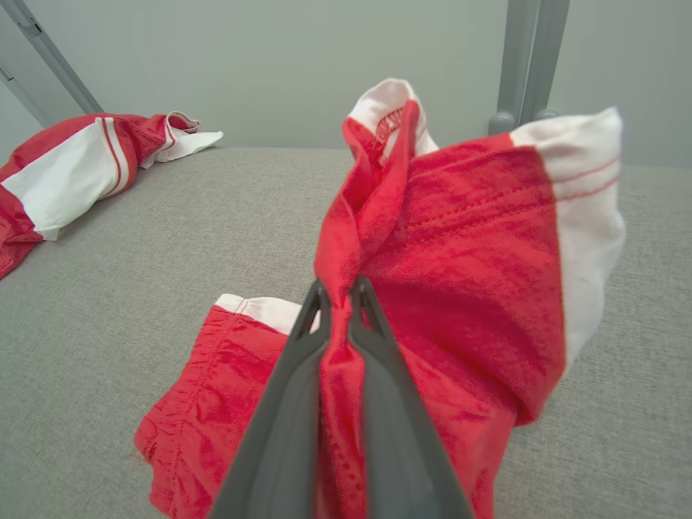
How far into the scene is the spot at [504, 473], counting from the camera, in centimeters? Estimated at 17.2 centimeters.
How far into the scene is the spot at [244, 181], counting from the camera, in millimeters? Estimated at 378 millimeters.
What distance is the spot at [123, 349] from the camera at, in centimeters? It's 26.1 centimeters away.
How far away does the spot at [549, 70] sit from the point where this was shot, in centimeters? Estimated at 51.9 centimeters.
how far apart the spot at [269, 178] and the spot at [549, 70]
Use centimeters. 44.4 centimeters
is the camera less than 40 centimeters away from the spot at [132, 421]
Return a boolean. True
